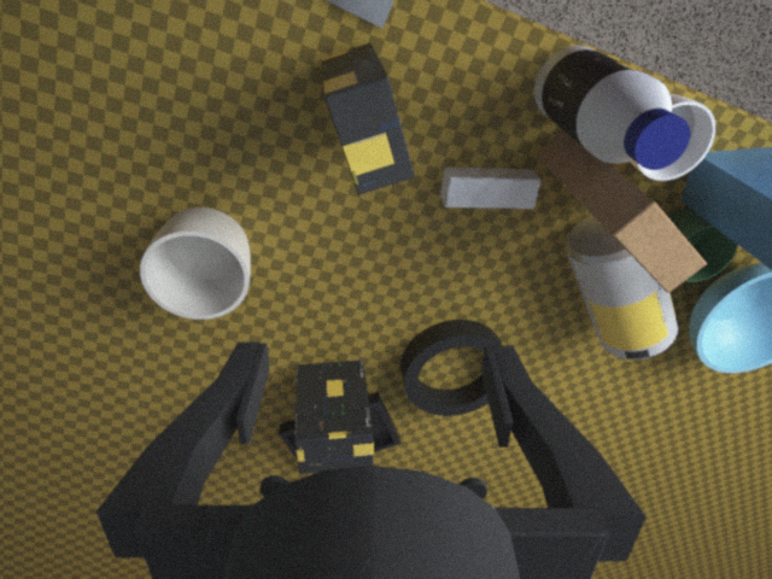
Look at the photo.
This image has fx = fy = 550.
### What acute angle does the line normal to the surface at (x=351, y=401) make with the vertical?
90°.

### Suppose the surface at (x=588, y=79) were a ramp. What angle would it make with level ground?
90°.

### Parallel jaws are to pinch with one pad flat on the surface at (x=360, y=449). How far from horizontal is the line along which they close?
90°.

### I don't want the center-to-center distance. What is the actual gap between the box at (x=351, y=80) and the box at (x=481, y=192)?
5.1 centimetres.

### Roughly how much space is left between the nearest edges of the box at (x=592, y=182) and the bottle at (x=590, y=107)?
0.5 centimetres.

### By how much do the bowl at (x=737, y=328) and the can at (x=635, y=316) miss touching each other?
2.2 centimetres.

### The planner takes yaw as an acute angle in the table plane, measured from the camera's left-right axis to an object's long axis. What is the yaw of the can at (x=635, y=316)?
63°.

